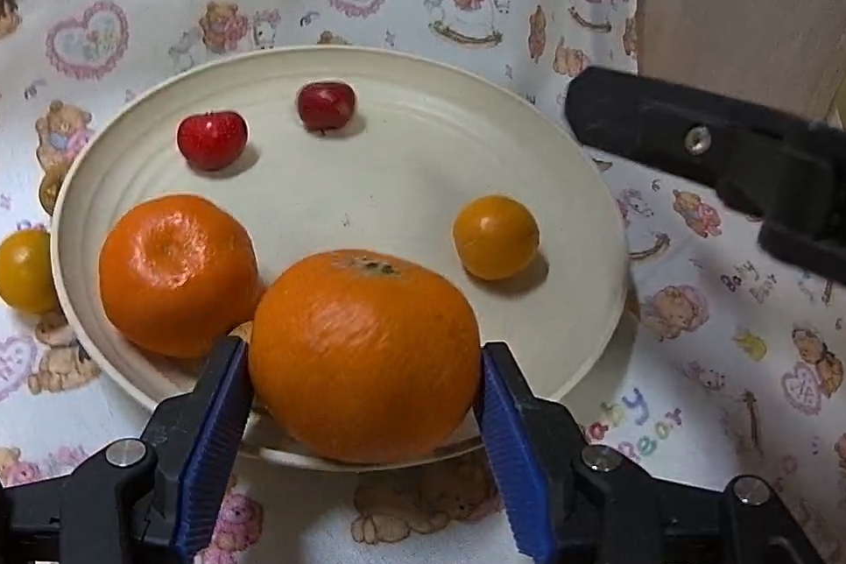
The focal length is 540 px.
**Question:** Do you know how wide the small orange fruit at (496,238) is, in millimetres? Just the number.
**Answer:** 29

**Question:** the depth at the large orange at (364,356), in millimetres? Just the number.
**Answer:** 97

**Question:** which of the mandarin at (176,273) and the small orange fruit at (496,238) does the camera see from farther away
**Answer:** small orange fruit

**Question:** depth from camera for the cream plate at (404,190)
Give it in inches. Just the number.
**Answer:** 8.3

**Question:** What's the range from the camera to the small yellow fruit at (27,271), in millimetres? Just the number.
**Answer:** 148

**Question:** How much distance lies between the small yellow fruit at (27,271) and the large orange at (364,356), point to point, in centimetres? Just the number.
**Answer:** 11.9

